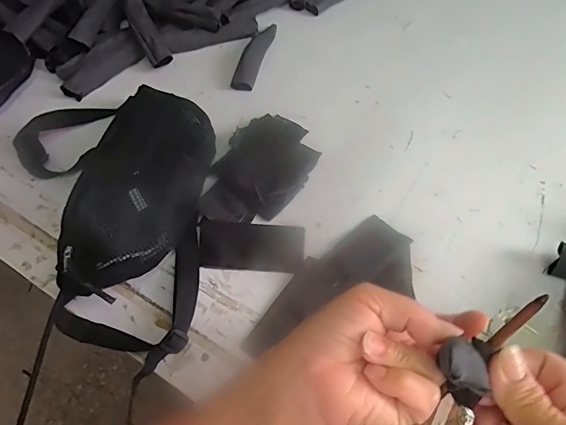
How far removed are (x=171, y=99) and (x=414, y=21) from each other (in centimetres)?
40.8

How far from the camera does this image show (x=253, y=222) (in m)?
0.485

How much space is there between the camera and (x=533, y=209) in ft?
1.552

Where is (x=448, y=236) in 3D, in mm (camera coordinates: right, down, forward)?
(181, 26, 461)

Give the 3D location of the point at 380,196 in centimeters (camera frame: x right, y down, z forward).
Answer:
(11.4, -1.8, 49.4)

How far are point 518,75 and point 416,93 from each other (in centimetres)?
14.8

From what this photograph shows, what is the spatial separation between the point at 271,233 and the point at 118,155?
7.66 inches

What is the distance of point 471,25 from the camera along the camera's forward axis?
65.2cm

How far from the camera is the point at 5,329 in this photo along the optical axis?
1291mm

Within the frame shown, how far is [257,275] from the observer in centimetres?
45.1

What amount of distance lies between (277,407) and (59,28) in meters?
0.698

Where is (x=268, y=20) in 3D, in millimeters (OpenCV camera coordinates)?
(-23, -310, 682)

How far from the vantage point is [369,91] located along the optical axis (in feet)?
1.930

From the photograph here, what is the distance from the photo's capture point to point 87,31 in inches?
25.39

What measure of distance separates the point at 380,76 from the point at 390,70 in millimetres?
20

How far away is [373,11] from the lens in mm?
678

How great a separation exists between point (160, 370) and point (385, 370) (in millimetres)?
266

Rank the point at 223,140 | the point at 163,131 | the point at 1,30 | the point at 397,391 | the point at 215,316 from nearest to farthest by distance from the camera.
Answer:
the point at 397,391
the point at 215,316
the point at 163,131
the point at 223,140
the point at 1,30

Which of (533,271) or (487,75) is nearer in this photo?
(533,271)

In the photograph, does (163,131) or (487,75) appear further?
(487,75)

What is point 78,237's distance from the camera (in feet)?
1.351

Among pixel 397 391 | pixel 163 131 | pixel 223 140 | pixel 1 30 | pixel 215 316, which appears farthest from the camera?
pixel 1 30

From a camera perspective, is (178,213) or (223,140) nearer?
(178,213)
